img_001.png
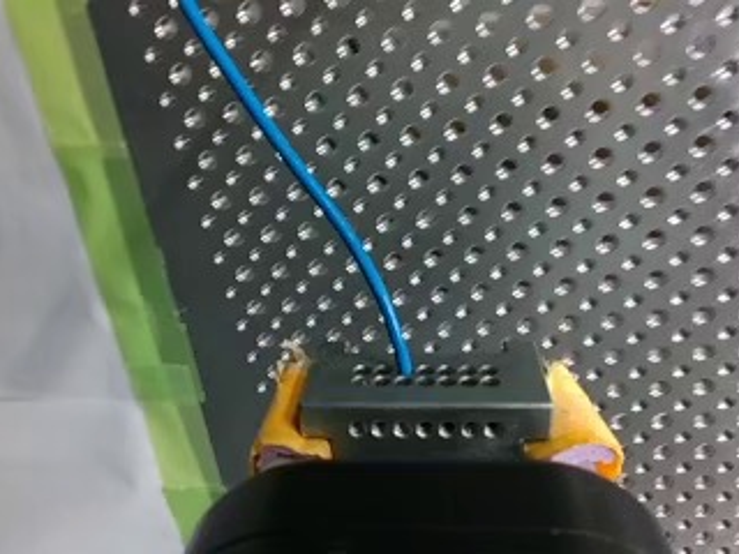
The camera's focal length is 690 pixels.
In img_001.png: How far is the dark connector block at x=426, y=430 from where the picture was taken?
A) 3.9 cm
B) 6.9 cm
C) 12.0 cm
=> C)
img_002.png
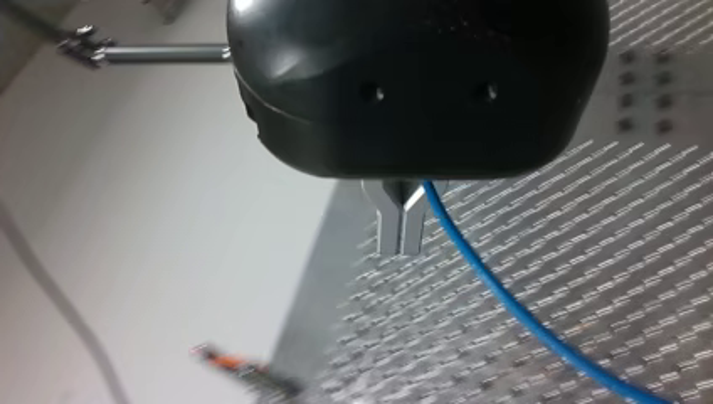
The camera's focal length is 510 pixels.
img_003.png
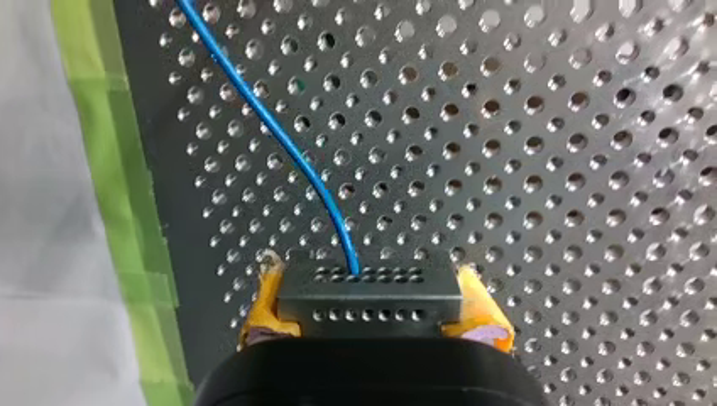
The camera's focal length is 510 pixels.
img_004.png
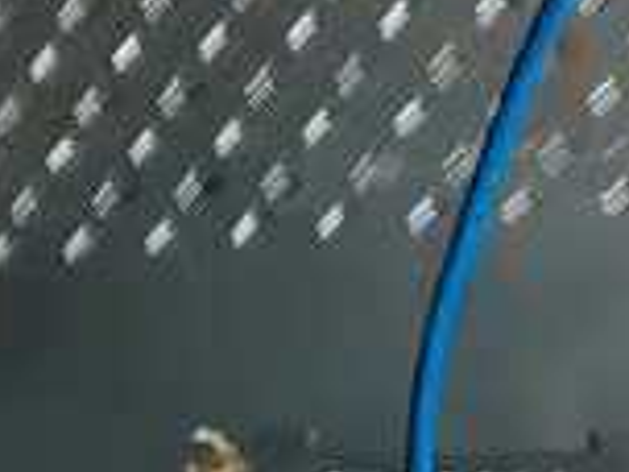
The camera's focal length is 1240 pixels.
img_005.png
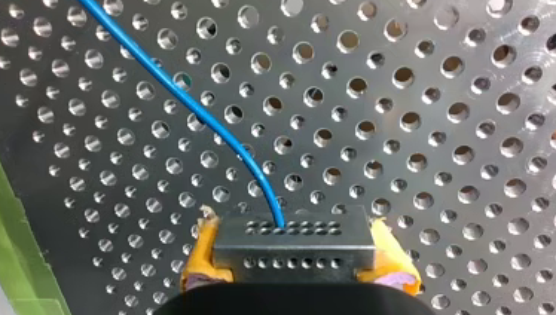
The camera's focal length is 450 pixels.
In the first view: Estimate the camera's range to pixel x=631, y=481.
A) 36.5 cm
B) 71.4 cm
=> A)
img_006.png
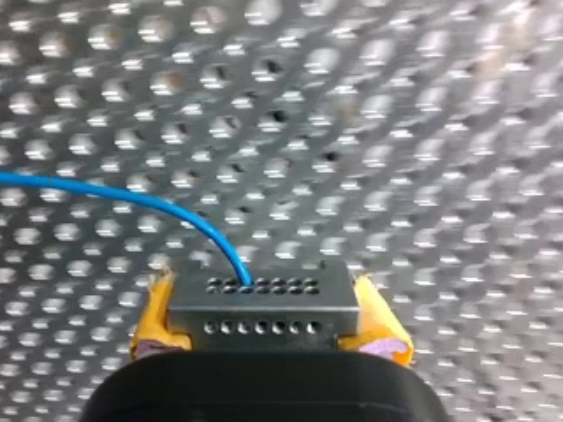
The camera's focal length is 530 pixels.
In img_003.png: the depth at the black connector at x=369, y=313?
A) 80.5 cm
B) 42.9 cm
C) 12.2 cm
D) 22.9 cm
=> C)
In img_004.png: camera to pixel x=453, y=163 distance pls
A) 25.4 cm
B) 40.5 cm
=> A)
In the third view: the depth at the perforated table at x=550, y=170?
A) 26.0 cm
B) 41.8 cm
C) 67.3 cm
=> A)
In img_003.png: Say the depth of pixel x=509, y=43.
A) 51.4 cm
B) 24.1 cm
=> B)
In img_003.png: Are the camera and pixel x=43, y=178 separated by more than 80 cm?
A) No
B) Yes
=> A)
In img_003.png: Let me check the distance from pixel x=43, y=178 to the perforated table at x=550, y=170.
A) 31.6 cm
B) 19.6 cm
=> A)
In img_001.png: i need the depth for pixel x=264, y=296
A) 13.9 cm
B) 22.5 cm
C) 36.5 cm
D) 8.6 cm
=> C)
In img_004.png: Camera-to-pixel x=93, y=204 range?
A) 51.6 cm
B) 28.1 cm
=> B)
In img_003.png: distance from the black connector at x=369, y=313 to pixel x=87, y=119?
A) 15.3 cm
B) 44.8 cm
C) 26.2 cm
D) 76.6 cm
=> C)
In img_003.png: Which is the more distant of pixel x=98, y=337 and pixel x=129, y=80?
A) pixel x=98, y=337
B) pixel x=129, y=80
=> A)
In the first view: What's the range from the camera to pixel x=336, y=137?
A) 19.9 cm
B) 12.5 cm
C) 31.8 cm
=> C)
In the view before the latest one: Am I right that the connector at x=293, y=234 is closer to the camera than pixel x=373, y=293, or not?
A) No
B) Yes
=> A)
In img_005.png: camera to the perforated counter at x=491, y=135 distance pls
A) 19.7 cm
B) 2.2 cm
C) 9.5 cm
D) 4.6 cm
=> A)
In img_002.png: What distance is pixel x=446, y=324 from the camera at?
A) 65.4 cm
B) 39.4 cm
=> B)
